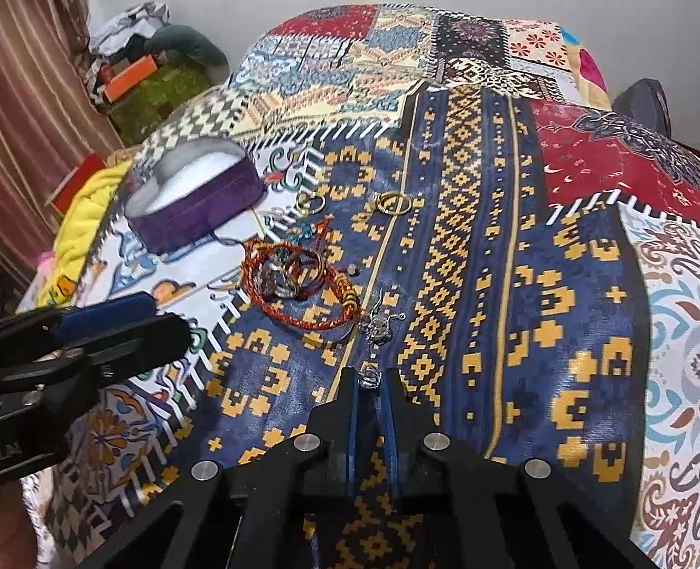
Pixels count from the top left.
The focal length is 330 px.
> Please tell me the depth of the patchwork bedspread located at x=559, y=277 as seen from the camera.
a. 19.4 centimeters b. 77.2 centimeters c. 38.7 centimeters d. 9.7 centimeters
d. 9.7 centimeters
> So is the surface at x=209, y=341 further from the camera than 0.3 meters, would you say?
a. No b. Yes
a. No
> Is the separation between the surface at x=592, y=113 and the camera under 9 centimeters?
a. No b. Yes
a. No
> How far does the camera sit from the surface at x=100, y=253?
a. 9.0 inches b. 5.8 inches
a. 9.0 inches
